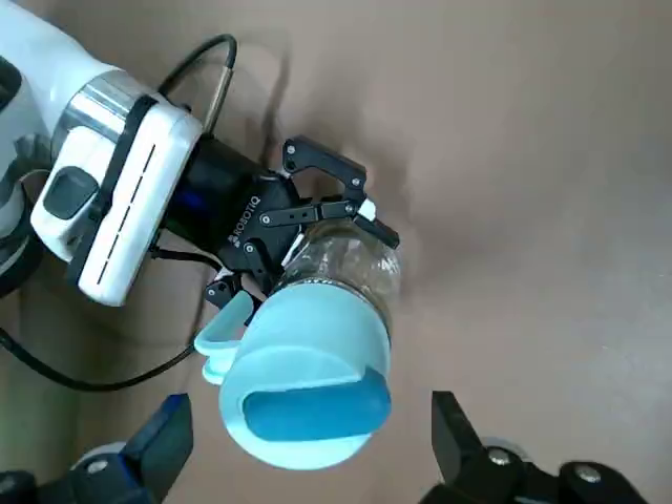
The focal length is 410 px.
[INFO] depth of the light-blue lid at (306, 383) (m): 0.14
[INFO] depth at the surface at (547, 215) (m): 0.31
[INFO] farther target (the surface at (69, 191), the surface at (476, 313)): surface at (476, 313)
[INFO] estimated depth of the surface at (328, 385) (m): 0.14
